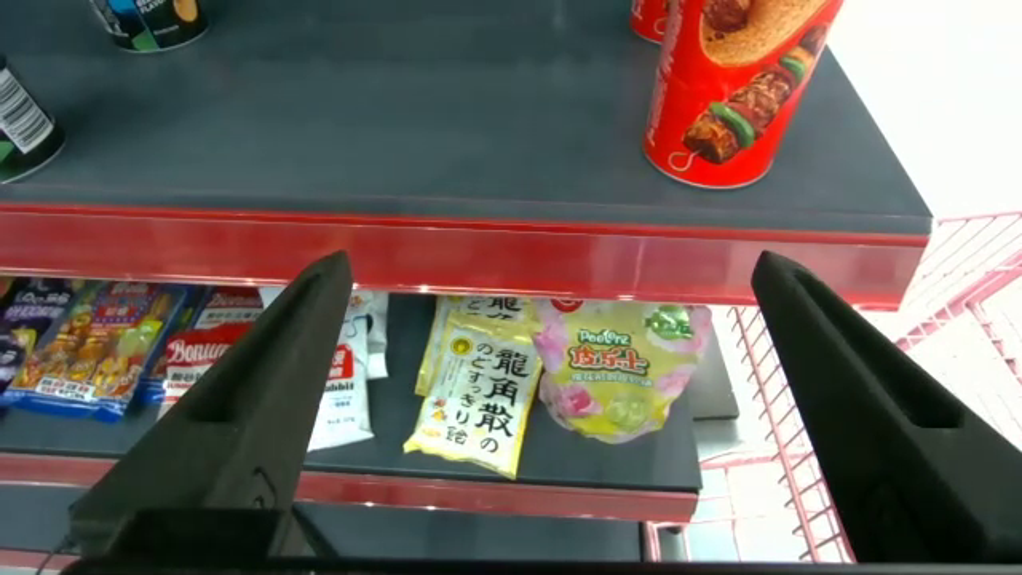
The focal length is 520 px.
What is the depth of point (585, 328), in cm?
51.5
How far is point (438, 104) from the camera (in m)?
0.309
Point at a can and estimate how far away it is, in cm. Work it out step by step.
Location: (740, 55)
Endpoints: (662, 49), (796, 105)
Apparent size = sqrt((796 - 662)^2 + (105 - 49)^2) = 145 px
Real size ≈ 6.2 cm
Depth = focal length * real size / apparent size = 520 * 6.2 / 145 = 22.2 cm
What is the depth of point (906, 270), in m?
0.248
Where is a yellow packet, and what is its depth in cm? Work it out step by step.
Location: (476, 404)
Endpoints: (460, 460), (495, 322)
Apparent size = sqrt((495 - 460)^2 + (460 - 322)^2) = 142 px
Real size ≈ 17.5 cm
Depth = focal length * real size / apparent size = 520 * 17.5 / 142 = 64.1 cm
